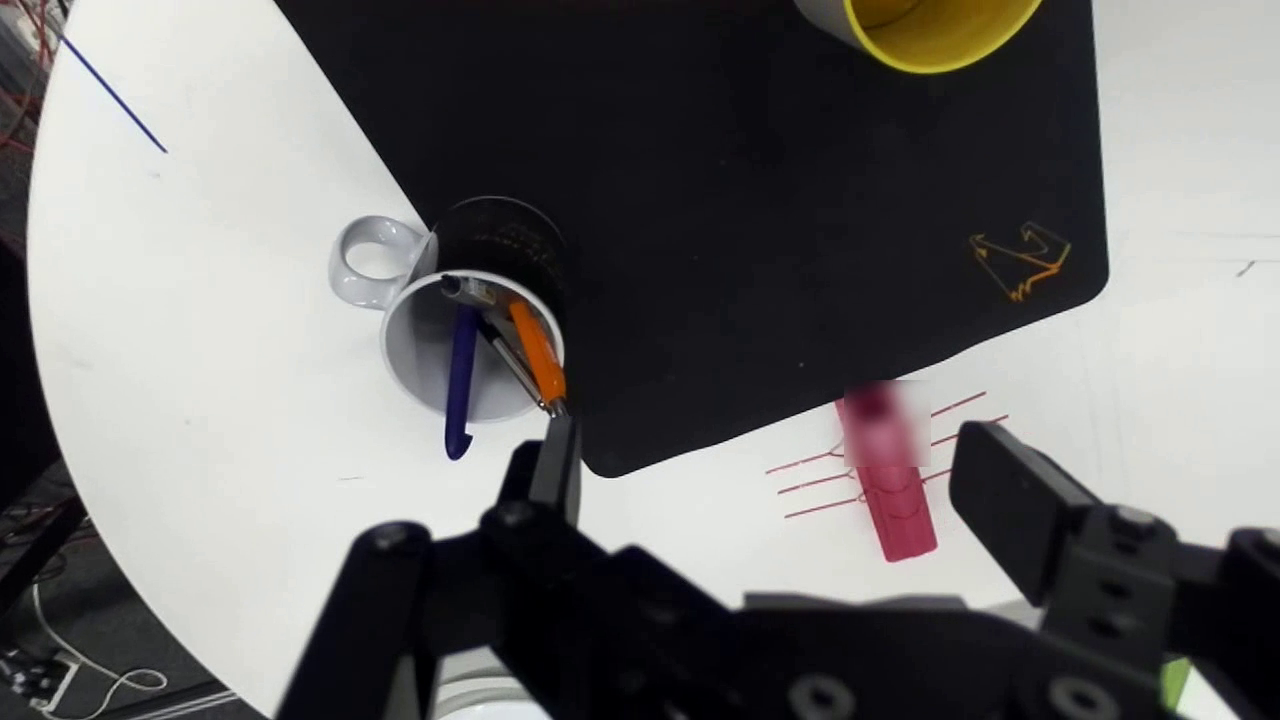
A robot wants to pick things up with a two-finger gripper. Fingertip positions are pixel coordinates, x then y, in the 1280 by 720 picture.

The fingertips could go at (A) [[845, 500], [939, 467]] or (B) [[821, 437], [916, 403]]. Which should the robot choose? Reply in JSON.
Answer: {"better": "A", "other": "off_balance"}

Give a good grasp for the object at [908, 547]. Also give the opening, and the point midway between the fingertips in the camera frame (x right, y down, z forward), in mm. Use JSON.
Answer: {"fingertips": [[852, 491], [930, 467]], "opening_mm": 60, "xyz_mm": [200, 93, 524]}

